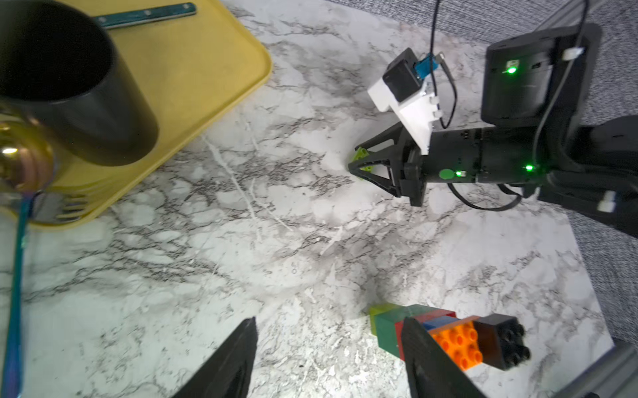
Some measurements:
Question: What's the planar correction from the current tool axis to the black cup near (86, 96), in mm?
Answer: Left by 163 millimeters, up by 80 millimeters.

Question: What's the planar correction from the current tool axis to the yellow tray near (193, 69), in mm?
Answer: Left by 158 millimeters, up by 101 millimeters.

Question: What's the planar correction from the current tool axis to the teal-handled utensil near (145, 15), in mm?
Answer: Left by 208 millimeters, up by 153 millimeters.

Question: What's the planar correction from the current tool axis to the black brick near (500, 339), in mm?
Answer: Right by 137 millimeters, down by 80 millimeters.

Question: Robot, how far forward along the approach axis is the black cup near (86, 96) from your fingertips, in mm?
Answer: 103 millimeters.

Question: Are the jaws nearer the fork near (65, 207) or the green block near (388, 327)?
Answer: The green block.

